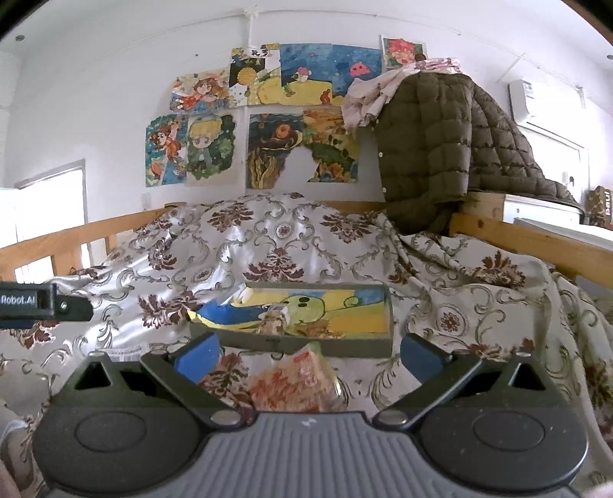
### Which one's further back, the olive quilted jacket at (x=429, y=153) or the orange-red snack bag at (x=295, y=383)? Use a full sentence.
Seen from the camera, of the olive quilted jacket at (x=429, y=153) and the orange-red snack bag at (x=295, y=383) the further one is the olive quilted jacket.

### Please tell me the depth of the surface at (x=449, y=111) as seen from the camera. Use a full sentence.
The distance between the lens and the surface at (x=449, y=111) is 72.4 centimetres.

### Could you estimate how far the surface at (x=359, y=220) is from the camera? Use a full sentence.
From the lens, the surface at (x=359, y=220) is about 106.1 centimetres away.

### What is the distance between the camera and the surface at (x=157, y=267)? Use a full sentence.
Seen from the camera, the surface at (x=157, y=267) lies at a depth of 71.0 centimetres.

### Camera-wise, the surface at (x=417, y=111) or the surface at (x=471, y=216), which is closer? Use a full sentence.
Looking at the surface at (x=417, y=111) and the surface at (x=471, y=216), the camera sits closer to the surface at (x=471, y=216).

